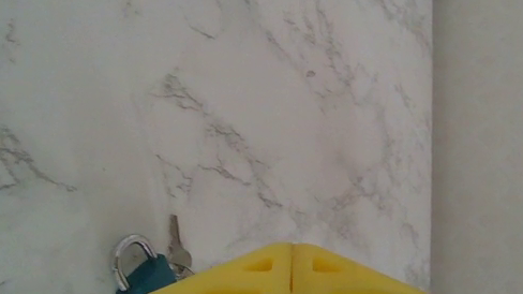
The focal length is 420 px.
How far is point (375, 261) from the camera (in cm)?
43.7
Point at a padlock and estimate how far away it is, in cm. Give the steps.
Position in the image: (154, 274)
Edge pixels: (114, 276), (161, 254)
Apparent size = √((161 − 114)² + (276 − 254)²) = 52 px
Physical size ≈ 2.1 cm
Depth = focal length × physical size ÷ apparent size = 420 × 2.1 ÷ 52 = 17.0 cm
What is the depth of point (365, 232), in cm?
41.6
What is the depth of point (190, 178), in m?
0.21
